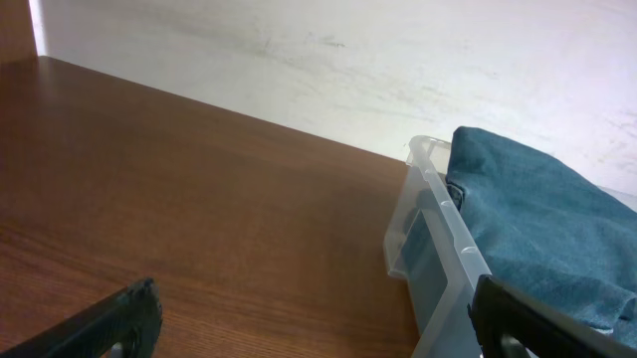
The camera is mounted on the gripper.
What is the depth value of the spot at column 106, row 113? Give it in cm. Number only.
48.9
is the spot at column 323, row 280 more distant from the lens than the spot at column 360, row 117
no
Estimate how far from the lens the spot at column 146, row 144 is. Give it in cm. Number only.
44.9
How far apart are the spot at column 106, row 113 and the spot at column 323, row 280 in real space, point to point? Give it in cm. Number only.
42.0
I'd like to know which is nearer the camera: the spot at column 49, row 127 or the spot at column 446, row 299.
spot at column 446, row 299
